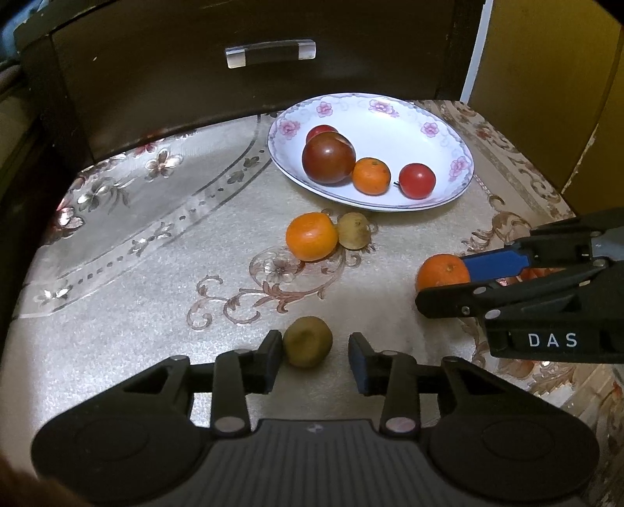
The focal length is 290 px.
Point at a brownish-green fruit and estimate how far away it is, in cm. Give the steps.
Position in the image: (353, 230)
Edge pixels: (351, 212), (357, 250)
Size in the image = √((357 - 351)² + (250 - 212)²) = 38 px
True size ≈ 2.6 cm
Depth = focal length × true size / size in the image = 290 × 2.6 / 38 = 19.8 cm
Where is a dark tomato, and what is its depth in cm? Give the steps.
Position in the image: (328, 157)
Edge pixels: (301, 158), (356, 155)
Size in the image = √((356 - 301)² + (158 - 155)²) = 55 px
True size ≈ 4.1 cm
Depth = focal length × true size / size in the image = 290 × 4.1 / 55 = 21.6 cm
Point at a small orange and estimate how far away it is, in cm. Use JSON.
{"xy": [371, 176], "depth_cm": 20.7}
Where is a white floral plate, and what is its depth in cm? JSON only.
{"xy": [434, 121], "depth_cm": 25.0}
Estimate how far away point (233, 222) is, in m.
0.214
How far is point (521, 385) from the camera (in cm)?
14.5
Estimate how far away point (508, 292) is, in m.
0.104
